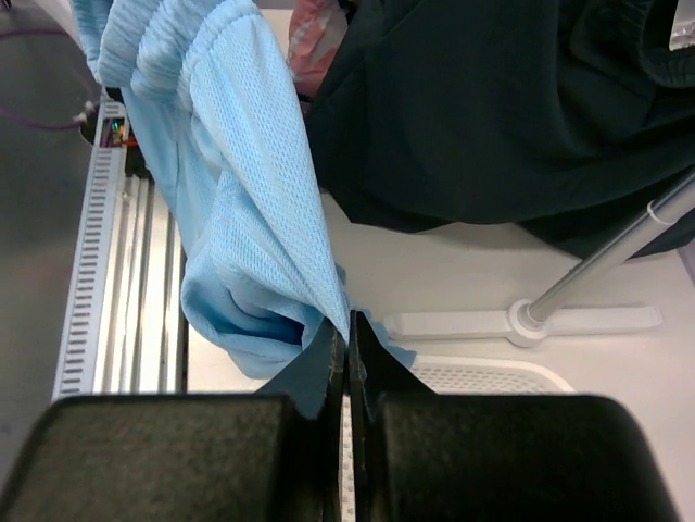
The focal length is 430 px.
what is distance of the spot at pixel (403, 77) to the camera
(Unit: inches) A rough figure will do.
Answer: 15 inches
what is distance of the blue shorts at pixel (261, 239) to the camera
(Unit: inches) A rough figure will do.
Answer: 6 inches
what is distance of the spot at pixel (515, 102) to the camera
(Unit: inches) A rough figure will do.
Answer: 15 inches
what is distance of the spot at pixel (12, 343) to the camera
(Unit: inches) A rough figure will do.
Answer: 19 inches
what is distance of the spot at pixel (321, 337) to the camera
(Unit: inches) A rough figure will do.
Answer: 5 inches
